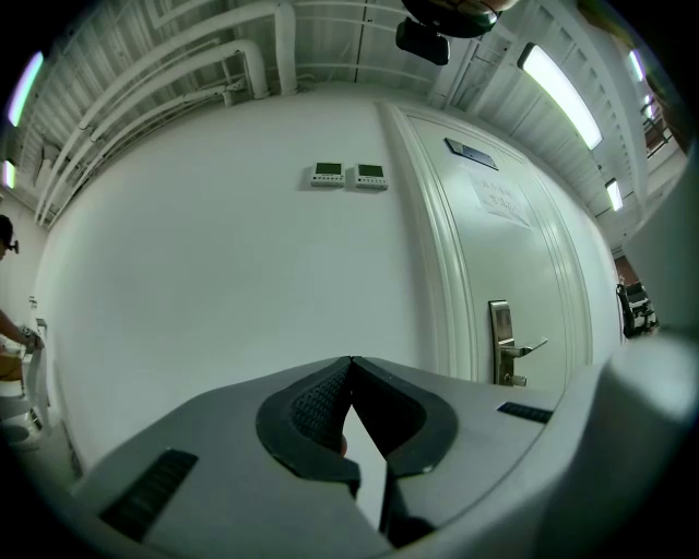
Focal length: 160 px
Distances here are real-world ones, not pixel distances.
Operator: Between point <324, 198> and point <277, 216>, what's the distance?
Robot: Approximately 121 millimetres
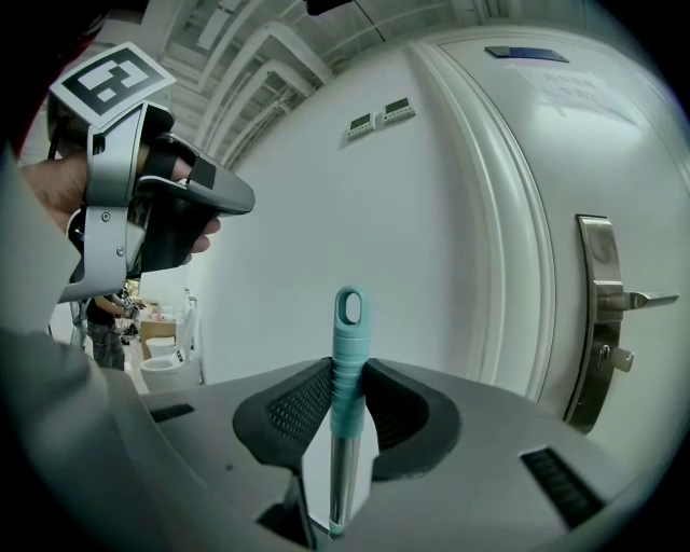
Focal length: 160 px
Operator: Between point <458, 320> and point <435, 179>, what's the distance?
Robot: Approximately 241 millimetres
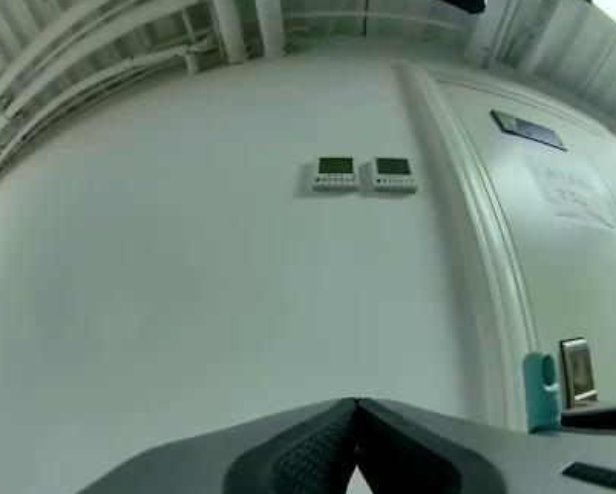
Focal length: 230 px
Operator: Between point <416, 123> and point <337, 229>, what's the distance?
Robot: Approximately 403 millimetres
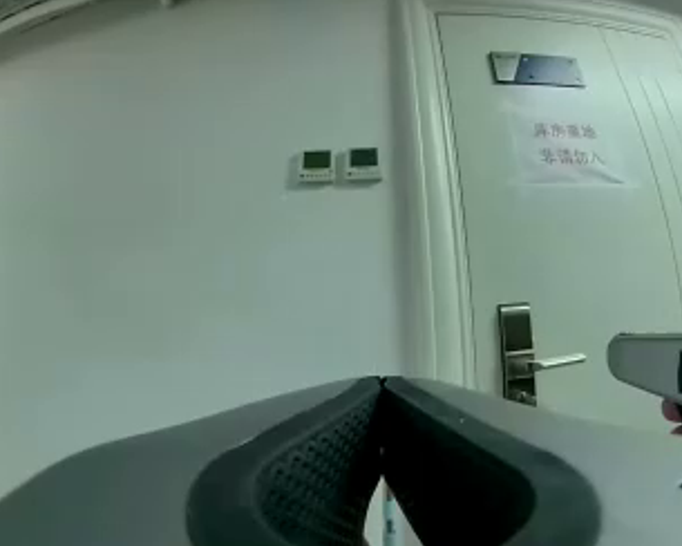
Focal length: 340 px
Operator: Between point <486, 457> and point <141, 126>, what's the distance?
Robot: Approximately 1165 millimetres
